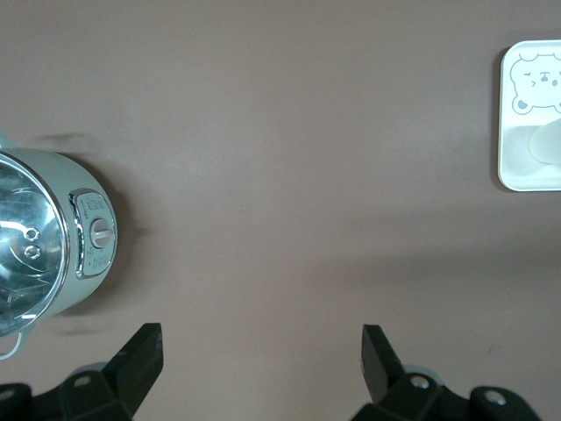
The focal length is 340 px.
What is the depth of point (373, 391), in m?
0.129
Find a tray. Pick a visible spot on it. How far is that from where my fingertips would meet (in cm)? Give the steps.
Where the fingertips would meet: at (261, 342), depth ~ 16.4 cm
Tray: at (526, 180), depth ~ 51.8 cm
Ahead = object depth - fingertip depth = 51.8 - 16.4 = 35.4 cm
Right of the fingertips ~ 38.4 cm
Down from the fingertips ~ -11.5 cm
Straight-line distance = sqrt(ahead**2 + right**2 + down**2) = sqrt(35.4**2 + 38.4**2 + (-11.5)**2) = 53.5 cm
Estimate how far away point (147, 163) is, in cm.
53.4
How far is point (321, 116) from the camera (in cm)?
52.2
